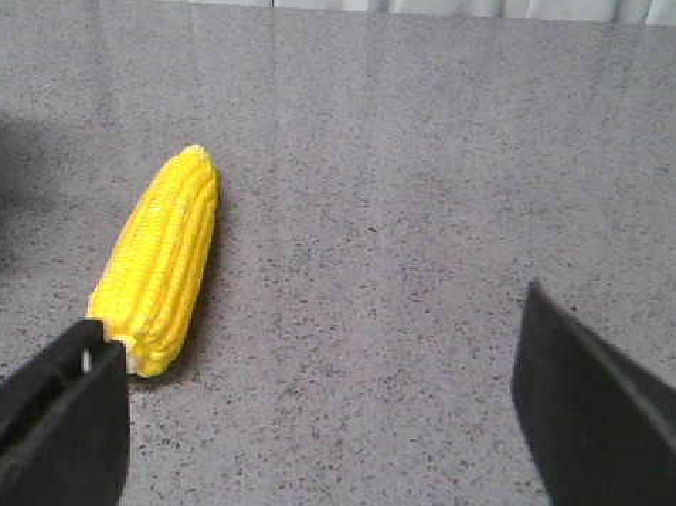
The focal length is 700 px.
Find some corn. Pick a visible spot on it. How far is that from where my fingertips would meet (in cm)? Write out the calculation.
Where the fingertips would meet: pixel (321, 363), depth ≈ 11.7 cm
Corn: pixel (142, 301), depth ≈ 33.2 cm
Ahead = object depth - fingertip depth = 33.2 - 11.7 = 21.5 cm
Right of the fingertips ≈ -7.9 cm
Down from the fingertips ≈ 2.9 cm
Distance = sqrt(ahead^2 + right^2 + down^2) = sqrt(21.5^2 + (-7.9)^2 + 2.9^2) = 23.1 cm
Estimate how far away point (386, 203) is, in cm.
47.2
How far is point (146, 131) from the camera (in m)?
0.542
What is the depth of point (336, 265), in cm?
42.2
